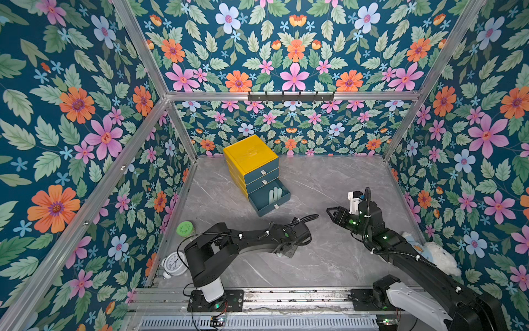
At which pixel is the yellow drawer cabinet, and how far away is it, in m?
(246, 155), 0.938 m
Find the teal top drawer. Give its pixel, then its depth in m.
(261, 171), 0.905 m
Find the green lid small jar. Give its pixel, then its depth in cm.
(185, 229), 88.5 cm
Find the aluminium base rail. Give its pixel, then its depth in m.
(328, 299), 0.763 m
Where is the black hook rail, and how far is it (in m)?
(266, 97), 0.930 m
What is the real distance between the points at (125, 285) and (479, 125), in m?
1.375
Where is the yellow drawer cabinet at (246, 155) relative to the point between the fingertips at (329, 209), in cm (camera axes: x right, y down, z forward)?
-35.9, -23.3, 11.4
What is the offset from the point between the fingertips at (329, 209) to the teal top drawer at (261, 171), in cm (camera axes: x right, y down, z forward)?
-28.8, -15.7, 8.1
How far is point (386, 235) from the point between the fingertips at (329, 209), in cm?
25.2
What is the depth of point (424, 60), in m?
0.843
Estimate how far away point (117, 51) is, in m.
0.698
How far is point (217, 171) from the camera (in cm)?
116.2
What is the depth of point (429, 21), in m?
0.740
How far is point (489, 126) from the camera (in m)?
0.656
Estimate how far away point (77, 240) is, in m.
0.523
